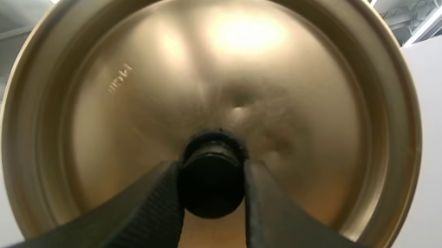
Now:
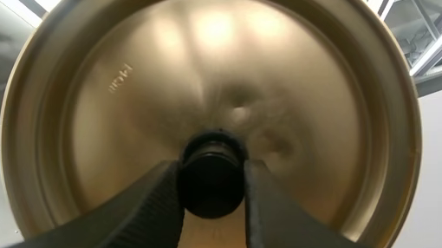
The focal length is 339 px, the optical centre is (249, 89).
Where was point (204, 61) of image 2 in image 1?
moved
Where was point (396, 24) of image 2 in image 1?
out of view
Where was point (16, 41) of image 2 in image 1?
out of view
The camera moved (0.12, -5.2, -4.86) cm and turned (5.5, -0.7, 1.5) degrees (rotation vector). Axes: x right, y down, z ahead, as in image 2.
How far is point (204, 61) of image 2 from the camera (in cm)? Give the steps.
Match in image 1: it moved, so can't triangulate
Depth: about 15.3 cm
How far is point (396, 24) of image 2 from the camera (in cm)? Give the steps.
Match in image 1: out of view, so can't triangulate
Depth: about 416.5 cm
